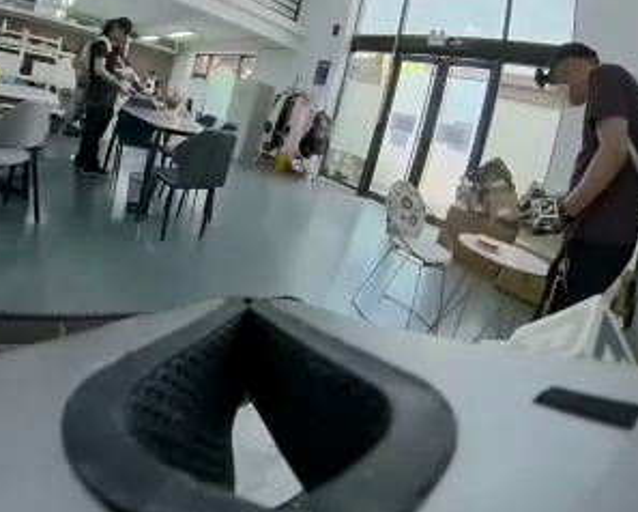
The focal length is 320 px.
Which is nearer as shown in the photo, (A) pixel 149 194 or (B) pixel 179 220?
(A) pixel 149 194

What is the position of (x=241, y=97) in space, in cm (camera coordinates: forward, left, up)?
(535.3, 136.9, 287.7)

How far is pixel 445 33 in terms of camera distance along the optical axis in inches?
152.10

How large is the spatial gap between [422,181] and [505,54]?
80.79 inches

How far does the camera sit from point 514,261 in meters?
1.44

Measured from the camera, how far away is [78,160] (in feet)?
7.77

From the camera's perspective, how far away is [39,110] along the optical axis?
105.2 cm

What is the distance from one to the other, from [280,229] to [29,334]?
2592mm

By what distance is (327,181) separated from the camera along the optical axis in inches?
216.73

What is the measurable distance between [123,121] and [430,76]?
4.15 m

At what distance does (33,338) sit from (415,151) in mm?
4873

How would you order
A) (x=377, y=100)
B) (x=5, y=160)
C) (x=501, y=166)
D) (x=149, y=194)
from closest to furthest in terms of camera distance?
1. (x=5, y=160)
2. (x=149, y=194)
3. (x=501, y=166)
4. (x=377, y=100)

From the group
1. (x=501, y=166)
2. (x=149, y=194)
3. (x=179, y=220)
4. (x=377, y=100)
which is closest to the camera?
(x=149, y=194)

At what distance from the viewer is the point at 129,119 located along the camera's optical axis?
220.1 cm

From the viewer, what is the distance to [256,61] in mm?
5684

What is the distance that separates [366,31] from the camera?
4.53m

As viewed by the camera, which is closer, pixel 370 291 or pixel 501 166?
pixel 370 291

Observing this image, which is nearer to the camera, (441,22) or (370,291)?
(370,291)

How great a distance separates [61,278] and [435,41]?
16.587 ft

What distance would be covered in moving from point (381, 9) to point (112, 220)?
16.664ft

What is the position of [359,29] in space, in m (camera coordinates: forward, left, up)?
(4.577, -0.855, 3.663)

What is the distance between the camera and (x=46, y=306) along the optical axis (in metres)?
1.08

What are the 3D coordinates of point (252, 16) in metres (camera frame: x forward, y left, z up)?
(4.057, 0.917, 3.703)
